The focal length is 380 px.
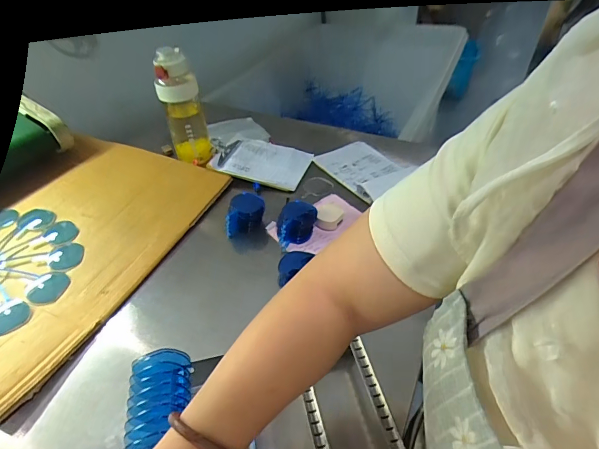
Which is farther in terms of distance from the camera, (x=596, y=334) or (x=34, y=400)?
(x=34, y=400)

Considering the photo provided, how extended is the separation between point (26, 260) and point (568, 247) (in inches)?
31.78

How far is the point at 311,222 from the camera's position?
703mm

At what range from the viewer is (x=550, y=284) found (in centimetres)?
20.7

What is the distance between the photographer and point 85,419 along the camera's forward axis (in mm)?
497

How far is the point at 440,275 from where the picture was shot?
0.282m

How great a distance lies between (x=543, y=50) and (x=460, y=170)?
0.508 metres

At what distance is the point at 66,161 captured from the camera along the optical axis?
0.954 metres

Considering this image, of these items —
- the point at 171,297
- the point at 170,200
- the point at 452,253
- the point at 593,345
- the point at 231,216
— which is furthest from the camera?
the point at 170,200

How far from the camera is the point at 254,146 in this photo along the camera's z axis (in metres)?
0.968

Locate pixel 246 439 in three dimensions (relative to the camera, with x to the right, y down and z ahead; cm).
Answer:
(-4.1, 16.7, 29.4)

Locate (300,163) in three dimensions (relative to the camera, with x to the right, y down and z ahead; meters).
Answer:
(0.003, -0.147, 0.918)

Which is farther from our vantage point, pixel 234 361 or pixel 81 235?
pixel 81 235

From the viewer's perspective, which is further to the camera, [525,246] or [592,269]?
[525,246]

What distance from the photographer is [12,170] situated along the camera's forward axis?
3.115ft

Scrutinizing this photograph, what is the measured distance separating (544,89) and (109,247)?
728 millimetres

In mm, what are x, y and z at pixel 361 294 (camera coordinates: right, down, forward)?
(51, 57, 310)

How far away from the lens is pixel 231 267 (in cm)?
71.1

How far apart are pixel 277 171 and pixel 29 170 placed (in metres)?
0.631

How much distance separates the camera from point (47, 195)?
2.738ft

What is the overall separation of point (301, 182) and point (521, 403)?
0.717 m

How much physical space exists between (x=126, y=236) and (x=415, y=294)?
624mm

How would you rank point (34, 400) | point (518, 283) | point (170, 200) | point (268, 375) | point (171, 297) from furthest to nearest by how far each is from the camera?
point (170, 200) → point (171, 297) → point (34, 400) → point (268, 375) → point (518, 283)
